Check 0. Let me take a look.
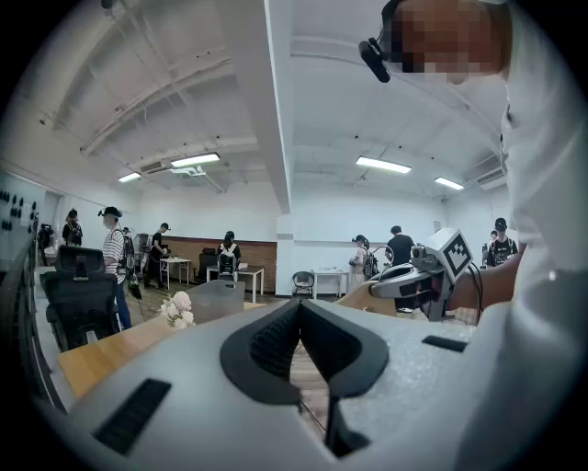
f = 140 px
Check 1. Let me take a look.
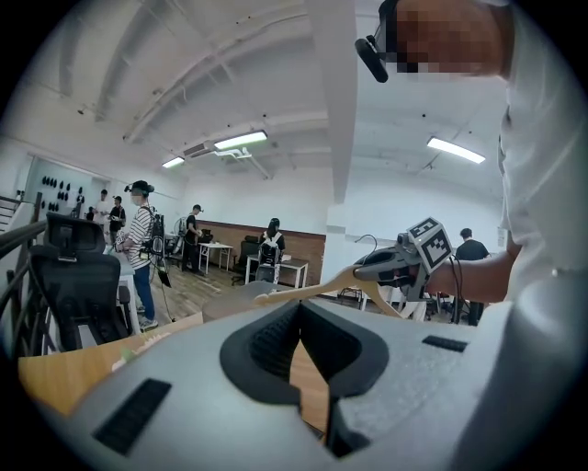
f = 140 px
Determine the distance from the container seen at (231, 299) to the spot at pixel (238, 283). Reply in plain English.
distance from the container seen at (231, 299) to the spot at pixel (238, 283) is roughly 2.93 m
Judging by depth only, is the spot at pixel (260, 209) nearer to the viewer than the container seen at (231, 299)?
No.
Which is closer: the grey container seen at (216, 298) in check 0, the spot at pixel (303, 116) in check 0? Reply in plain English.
Checking the grey container seen at (216, 298) in check 0 against the spot at pixel (303, 116) in check 0, the one with less depth is the grey container seen at (216, 298) in check 0.
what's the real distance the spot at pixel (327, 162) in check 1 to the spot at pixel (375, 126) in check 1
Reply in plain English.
Measured point to point, the spot at pixel (327, 162) in check 1 and the spot at pixel (375, 126) in check 1 are 1.39 m apart.
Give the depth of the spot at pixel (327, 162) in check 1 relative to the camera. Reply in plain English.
The range from the camera to the spot at pixel (327, 162) in check 1 is 3.11 m.
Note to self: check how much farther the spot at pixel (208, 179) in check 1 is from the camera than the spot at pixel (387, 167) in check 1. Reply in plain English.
The depth of the spot at pixel (208, 179) in check 1 exceeds that of the spot at pixel (387, 167) in check 1 by 1.50 m.
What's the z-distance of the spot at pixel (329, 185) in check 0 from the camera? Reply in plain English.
Seen from the camera, the spot at pixel (329, 185) in check 0 lies at a depth of 3.71 m.
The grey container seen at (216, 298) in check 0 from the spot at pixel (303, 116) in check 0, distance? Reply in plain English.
The distance separating the grey container seen at (216, 298) in check 0 and the spot at pixel (303, 116) in check 0 is roughly 2.77 m.
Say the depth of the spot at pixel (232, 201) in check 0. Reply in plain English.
The z-distance from the camera to the spot at pixel (232, 201) in check 0 is 3.67 m.
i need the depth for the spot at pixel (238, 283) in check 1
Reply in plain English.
The scene depth at the spot at pixel (238, 283) in check 1 is 2.99 m.
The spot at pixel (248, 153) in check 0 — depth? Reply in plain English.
The camera is separated from the spot at pixel (248, 153) in check 0 by 2.70 m.
